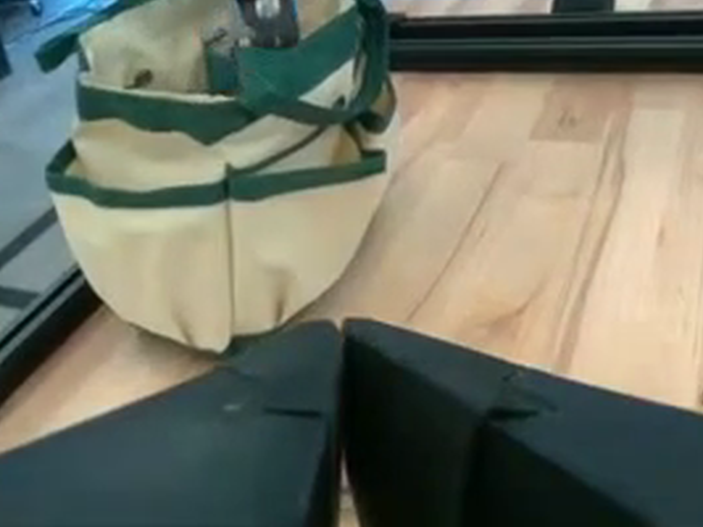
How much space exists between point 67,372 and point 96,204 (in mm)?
108

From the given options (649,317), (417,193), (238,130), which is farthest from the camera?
(417,193)

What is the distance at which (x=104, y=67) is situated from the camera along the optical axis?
37.0 centimetres

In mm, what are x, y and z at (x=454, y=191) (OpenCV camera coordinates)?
(59, -44, 511)

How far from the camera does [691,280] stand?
414 mm

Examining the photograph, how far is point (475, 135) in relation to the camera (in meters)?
0.57

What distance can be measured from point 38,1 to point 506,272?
416.6cm

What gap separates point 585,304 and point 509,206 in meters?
0.10

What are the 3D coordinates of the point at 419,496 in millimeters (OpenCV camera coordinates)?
(5, 19, 73)

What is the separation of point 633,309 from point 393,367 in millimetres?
339

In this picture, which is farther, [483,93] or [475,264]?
[483,93]

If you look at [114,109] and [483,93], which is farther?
[483,93]

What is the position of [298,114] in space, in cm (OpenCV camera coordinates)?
(-2.2, -6.2, 35.2)

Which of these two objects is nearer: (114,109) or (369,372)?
(369,372)

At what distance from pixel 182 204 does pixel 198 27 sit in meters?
0.15

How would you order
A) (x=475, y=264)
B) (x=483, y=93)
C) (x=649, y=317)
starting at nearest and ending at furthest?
(x=649, y=317) → (x=475, y=264) → (x=483, y=93)

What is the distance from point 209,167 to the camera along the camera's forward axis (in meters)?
0.35

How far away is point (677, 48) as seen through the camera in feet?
1.95

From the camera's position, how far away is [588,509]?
0.169 feet

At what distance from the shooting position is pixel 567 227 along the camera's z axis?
1.521ft

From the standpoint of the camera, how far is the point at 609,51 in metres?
0.61

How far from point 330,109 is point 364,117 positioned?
0.076 ft

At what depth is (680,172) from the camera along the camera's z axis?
0.49 m
